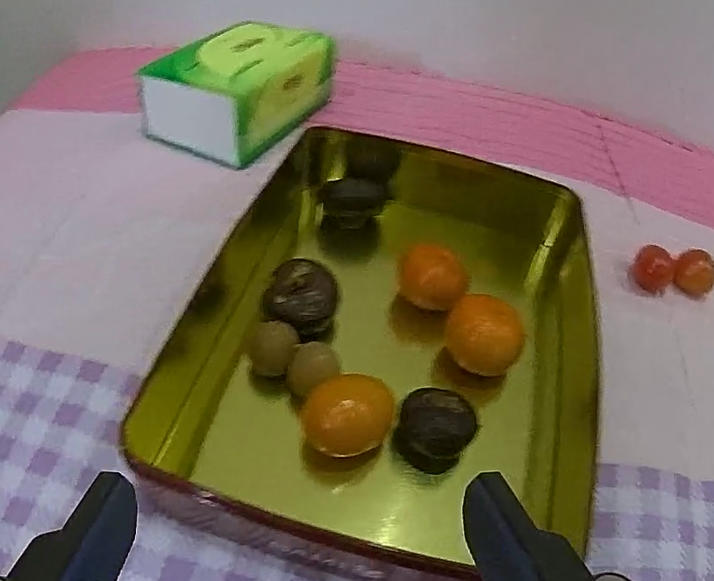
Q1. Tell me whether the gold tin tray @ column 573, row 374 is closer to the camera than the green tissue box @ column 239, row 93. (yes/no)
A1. Yes.

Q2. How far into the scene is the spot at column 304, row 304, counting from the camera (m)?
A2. 0.259 m.

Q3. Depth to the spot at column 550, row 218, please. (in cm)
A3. 32.2 cm.

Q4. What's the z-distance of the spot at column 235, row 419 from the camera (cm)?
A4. 23.4 cm.

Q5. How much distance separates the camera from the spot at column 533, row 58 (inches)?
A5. 18.8 in.

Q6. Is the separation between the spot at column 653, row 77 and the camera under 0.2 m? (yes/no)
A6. No.

